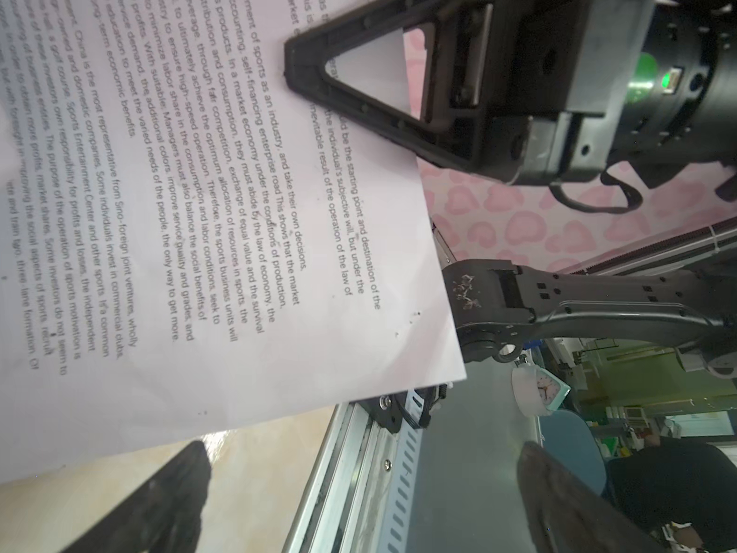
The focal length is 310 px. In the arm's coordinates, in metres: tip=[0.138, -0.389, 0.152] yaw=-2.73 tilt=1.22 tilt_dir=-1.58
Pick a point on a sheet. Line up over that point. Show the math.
Sheet: pixel (196, 281)
Where the gripper would land: (161, 477)
Gap right in the picture ~ -0.042 m (measured in the arm's xy plane; from this camera angle, the point appears right of the landing spot)
Gap up in the picture ~ 0.061 m
Picture right, in the arm's axes = (cos(yaw), sin(yaw)) = (cos(-2.73), sin(-2.73)) = (-0.916, -0.400)
Picture up, in the arm's axes = (-sin(yaw), cos(yaw)) = (0.400, -0.916)
Move = gap right * picture right + gap up * picture up = -0.042 * (-0.916, -0.400) + 0.061 * (0.400, -0.916) = (0.063, -0.039) m
Target = tip + move = (0.138, -0.389) + (0.063, -0.039) = (0.201, -0.428) m
Length of the move = sqrt(0.063**2 + (-0.039)**2) = 0.074 m
Lined up already (within 0.02 m)? 0.074 >= 0.02, so no
